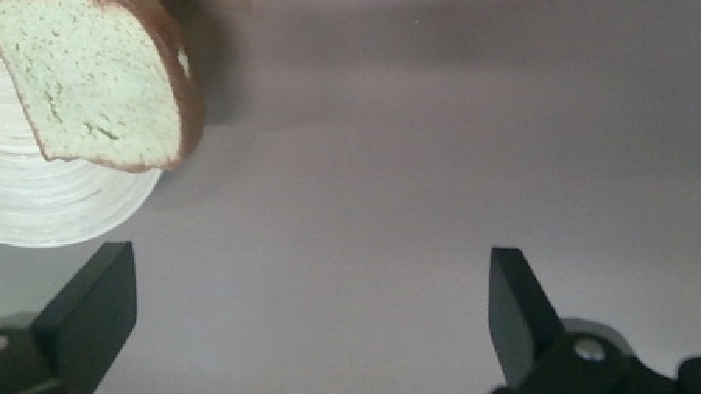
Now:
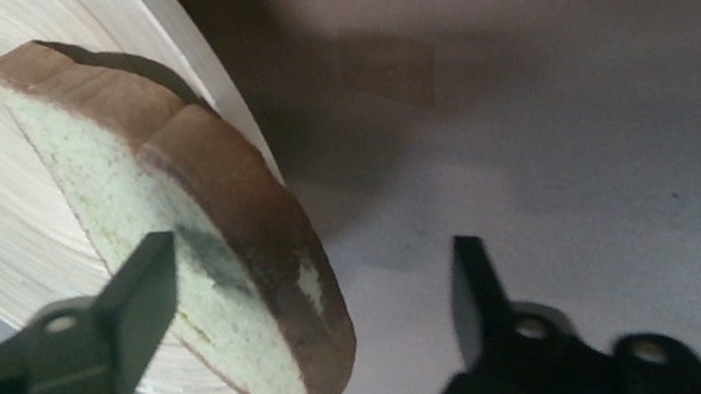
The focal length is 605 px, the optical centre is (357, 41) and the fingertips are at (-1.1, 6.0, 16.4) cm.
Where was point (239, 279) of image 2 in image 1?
[149, 59]
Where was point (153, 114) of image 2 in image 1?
out of view
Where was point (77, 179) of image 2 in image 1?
[37, 53]
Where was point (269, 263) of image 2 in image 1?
[165, 45]
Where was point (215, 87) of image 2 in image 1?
out of view
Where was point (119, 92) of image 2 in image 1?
out of view
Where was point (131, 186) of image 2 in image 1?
[88, 29]
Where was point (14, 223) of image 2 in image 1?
out of view
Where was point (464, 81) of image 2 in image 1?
out of view
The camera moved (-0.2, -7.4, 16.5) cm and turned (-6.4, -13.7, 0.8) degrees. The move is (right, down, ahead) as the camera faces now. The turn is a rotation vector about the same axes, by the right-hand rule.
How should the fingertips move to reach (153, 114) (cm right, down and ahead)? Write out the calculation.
In image 1: out of view, so can't triangulate
Depth by eye ≈ 15.4 cm
Right of the camera = (x - centre x) · depth / focal length = (153 - 357) · 15.4 / 605 = -5.2 cm
Down from the camera = (y - centre y) · depth / focal length = (114 - 41) · 15.4 / 605 = 1.9 cm
From the fingertips = (right, down, depth) - fingertips = (-5.2, 1.9, 15.4) - (-1.1, 6.0, 16.4) = (-4.1, -4.1, -1.0) cm
If I closed now, would that point be between the fingertips? no
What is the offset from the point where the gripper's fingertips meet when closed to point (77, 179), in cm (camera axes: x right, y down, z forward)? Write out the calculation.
In image 1: (37, 53)
Lens distortion: small
With the camera's turn undone = (37, 53) rotated by (6.4, 13.7, -0.8) degrees = (203, -10)
Parallax in y = -10 - 179 = -189 px
Pixels from centre = -10 - 41 = -51 px
Depth = (focal length · move down - pixels from centre · move ahead) / parallax = (605 · (-7.4) - (-51) · 16.5) / (-189) = (-4477 - (-841.5)) / (-189) = -3635.5 / (-189) = 19.2 cm
Right of the camera = (x - centre x) · depth / focal length = (77 - 357) · 19.2 / 605 = -8.9 cm
Down from the camera = (y - centre y) · depth / focal length = (179 - 41) · 19.2 / 605 = 4.4 cm
From the fingertips = (right, down, depth) - fingertips = (-8.9, 4.4, 19.2) - (-1.1, 6.0, 16.4) = (-7.8, -1.6, 2.8) cm
If I closed now, would that point be between the fingertips? no
